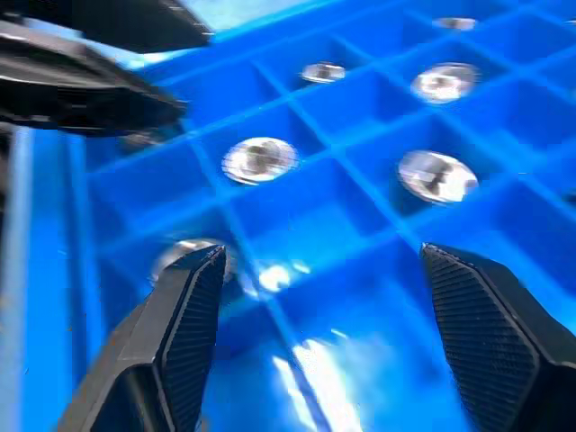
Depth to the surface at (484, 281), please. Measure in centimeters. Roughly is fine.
~8 cm.
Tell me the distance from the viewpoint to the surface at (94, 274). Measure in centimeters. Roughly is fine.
~11 cm.
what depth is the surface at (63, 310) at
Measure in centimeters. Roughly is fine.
~10 cm.
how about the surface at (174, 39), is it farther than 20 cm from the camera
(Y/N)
N.
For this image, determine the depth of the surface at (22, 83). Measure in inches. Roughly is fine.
~3 in.
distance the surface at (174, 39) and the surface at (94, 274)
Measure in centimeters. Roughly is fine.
~9 cm.
